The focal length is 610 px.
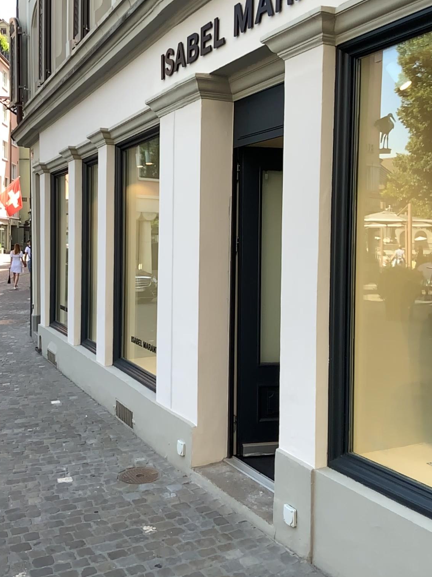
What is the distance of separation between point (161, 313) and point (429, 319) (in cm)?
206

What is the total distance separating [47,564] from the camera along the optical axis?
305 centimetres

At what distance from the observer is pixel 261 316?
4.20 metres

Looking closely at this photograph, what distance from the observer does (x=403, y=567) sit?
2.54 m

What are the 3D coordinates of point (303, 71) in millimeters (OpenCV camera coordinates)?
(437, -1074, 2971)

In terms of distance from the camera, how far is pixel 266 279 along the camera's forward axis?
165 inches

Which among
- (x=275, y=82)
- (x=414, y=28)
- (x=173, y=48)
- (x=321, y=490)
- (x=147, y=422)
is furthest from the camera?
(x=147, y=422)

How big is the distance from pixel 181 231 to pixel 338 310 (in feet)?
5.44

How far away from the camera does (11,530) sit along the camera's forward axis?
339 centimetres

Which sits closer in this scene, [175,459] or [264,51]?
[264,51]

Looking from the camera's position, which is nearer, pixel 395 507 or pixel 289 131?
pixel 395 507

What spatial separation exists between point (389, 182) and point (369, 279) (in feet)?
1.67

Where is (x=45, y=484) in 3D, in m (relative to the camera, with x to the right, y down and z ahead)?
(-1.11, 1.27, 4.00)

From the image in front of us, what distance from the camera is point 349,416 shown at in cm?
305

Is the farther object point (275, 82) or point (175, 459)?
point (175, 459)

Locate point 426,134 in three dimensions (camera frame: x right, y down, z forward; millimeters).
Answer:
(1111, -814, 3193)

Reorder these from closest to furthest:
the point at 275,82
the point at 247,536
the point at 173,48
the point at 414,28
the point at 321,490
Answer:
the point at 414,28 → the point at 321,490 → the point at 247,536 → the point at 275,82 → the point at 173,48

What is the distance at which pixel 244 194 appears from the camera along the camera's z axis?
13.7ft

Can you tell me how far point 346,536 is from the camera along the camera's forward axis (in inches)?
112

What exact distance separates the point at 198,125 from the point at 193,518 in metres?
2.46

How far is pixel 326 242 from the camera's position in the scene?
2.96 m

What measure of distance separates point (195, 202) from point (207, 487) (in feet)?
6.06

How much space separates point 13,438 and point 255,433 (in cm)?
197
